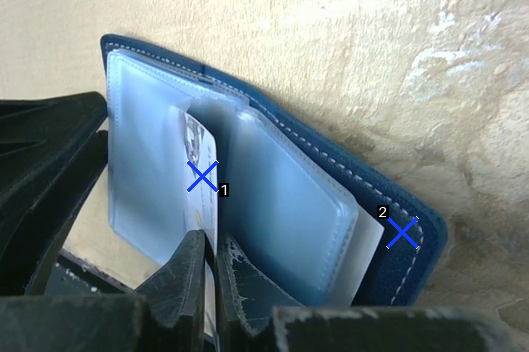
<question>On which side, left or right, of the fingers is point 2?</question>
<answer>Right</answer>
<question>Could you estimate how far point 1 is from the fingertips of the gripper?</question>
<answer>2.7cm</answer>
